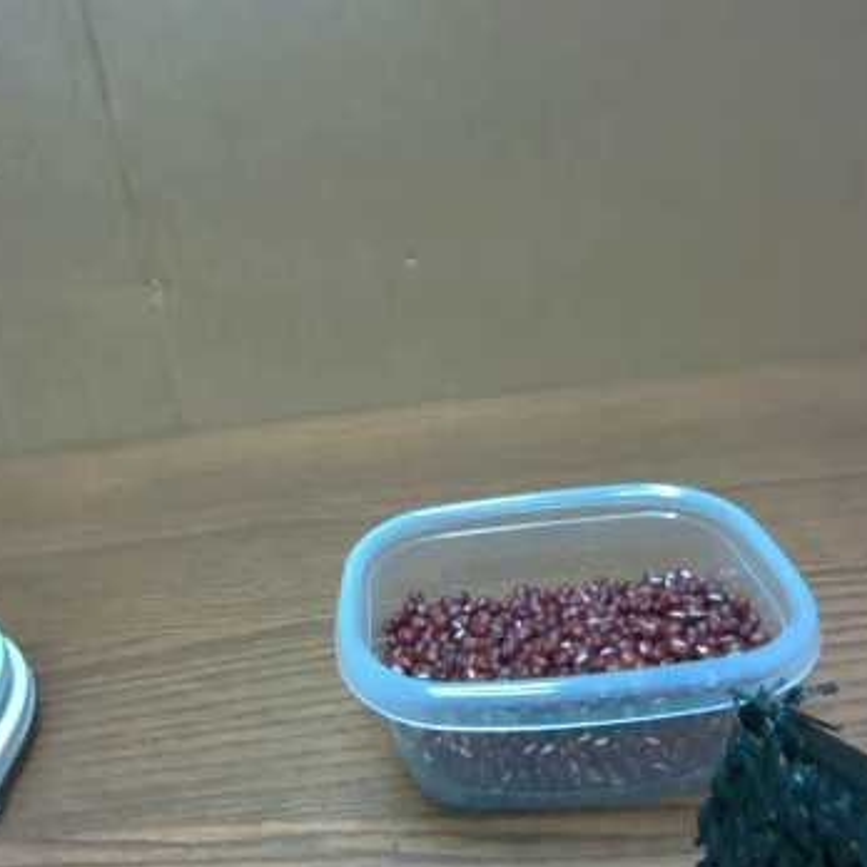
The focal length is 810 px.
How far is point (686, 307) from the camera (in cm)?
59.5
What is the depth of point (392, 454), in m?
0.563
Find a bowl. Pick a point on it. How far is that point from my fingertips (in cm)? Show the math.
Where the fingertips would meet: pixel (332, 741), depth ≈ 9.5 cm
Bowl: pixel (599, 738), depth ≈ 25.7 cm
Forward = object depth - fingertip depth = 25.7 - 9.5 = 16.2 cm
Right of the fingertips ≈ 8.5 cm
Down from the fingertips ≈ 5.9 cm
Distance = √(forward² + right² + down²) = √(16.2² + 8.5² + 5.9²) = 19.2 cm
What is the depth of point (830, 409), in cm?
52.1
